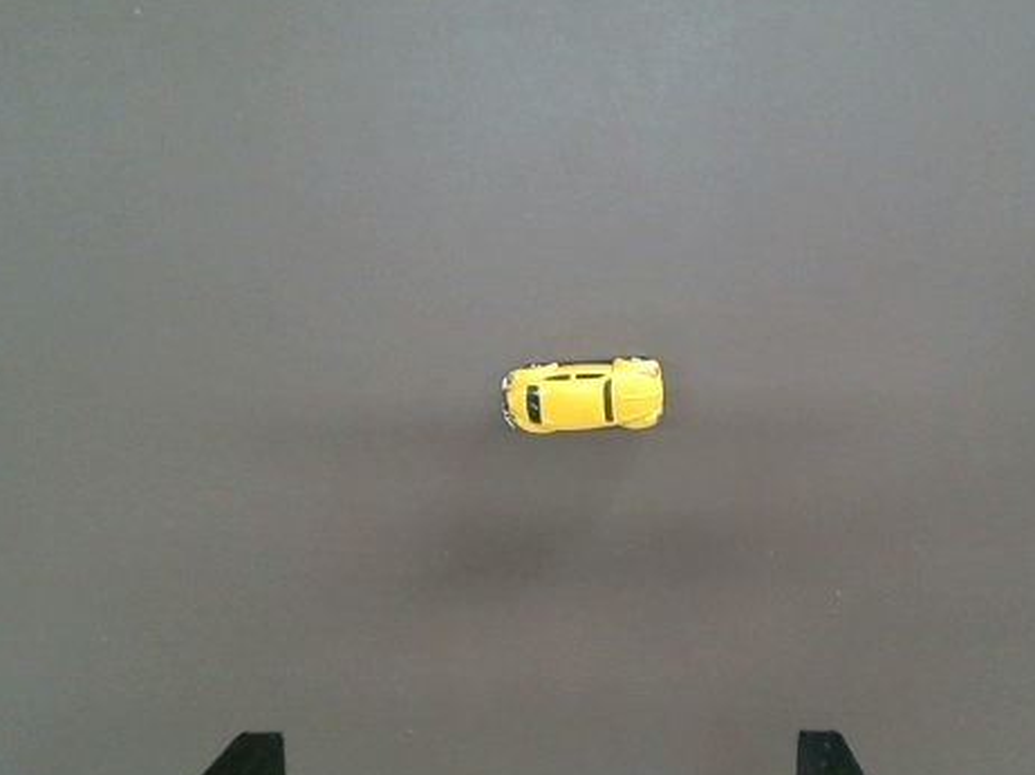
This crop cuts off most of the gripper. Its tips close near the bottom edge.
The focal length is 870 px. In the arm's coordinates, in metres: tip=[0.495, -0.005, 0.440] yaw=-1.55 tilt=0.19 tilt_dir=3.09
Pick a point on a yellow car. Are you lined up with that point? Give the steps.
Yellow car: pixel (549, 397)
Spot straight below the gripper: (591, 330)
Offset right in the picture ≈ -0.028 m
Offset up in the picture ≈ -0.038 m
Picture right, in the arm's axes = (cos(yaw), sin(yaw)) = (cos(-1.55), sin(-1.55)) = (0.021, -1.000)
Picture up, in the arm's axes = (-sin(yaw), cos(yaw)) = (1.000, 0.021)
Move = offset right × picture right + offset up × picture up = -0.028 × (0.021, -1.000) + (-0.038) × (1.000, 0.021) = (-0.039, 0.027) m
New position = tip + move = (0.495, -0.005) + (-0.039, 0.027) = (0.456, 0.022) m
Length of the move = √((-0.039)² + 0.027²) = 0.047 m
Lined up (within 0.02 m)? 0.047 ≥ 0.02, so no
